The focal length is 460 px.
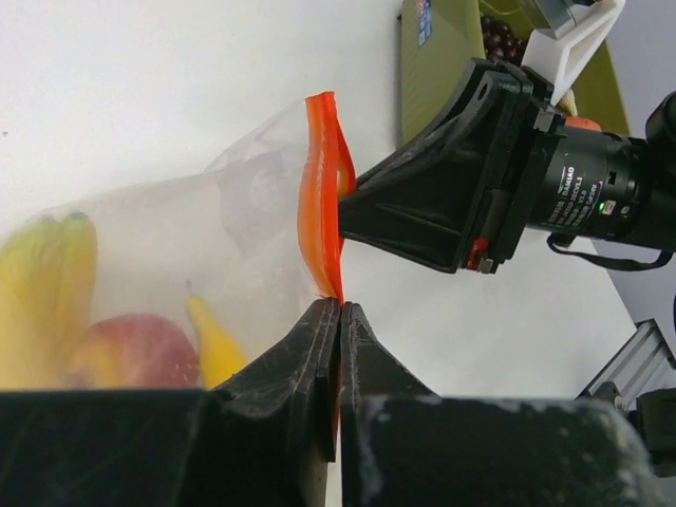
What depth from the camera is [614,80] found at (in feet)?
1.995

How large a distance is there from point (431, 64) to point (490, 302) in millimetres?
299

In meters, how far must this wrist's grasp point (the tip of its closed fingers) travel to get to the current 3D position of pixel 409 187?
0.113

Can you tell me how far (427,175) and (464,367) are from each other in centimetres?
34.5

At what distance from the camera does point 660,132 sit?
0.208 m

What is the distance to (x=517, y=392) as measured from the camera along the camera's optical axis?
1.804ft

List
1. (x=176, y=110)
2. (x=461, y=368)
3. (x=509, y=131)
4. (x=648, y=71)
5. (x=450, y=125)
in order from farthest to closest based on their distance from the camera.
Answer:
(x=648, y=71) > (x=461, y=368) > (x=176, y=110) > (x=450, y=125) > (x=509, y=131)

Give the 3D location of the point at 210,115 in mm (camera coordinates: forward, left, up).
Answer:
(461, 126, 137)

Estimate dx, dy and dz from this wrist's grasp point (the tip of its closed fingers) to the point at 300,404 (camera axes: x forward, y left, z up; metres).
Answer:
(-0.077, 0.007, -0.006)

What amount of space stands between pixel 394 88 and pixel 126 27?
0.333m

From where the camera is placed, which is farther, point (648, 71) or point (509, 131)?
point (648, 71)

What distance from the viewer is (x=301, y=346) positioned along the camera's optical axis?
10.3 cm

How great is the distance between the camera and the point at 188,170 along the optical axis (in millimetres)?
428

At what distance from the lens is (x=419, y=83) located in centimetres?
54.0

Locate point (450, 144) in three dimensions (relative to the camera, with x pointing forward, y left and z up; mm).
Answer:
(220, -55, 53)

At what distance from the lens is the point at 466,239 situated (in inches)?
9.55

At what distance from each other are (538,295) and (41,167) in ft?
1.961

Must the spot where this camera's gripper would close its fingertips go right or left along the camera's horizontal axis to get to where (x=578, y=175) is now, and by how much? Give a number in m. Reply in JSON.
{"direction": "right", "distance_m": 0.117}

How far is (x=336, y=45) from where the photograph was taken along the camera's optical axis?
595 millimetres

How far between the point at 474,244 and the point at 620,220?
74 millimetres

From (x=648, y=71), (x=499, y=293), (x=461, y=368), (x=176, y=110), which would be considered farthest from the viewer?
(x=648, y=71)

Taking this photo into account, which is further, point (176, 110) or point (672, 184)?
point (176, 110)

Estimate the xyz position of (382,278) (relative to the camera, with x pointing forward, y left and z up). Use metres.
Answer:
(0.501, -0.049, -0.027)

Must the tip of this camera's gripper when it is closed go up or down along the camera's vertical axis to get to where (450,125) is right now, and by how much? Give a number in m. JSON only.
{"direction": "up", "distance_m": 0.084}

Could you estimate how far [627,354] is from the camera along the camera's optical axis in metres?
0.710

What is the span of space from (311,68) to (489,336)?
0.393 meters

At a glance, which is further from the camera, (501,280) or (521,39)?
(521,39)
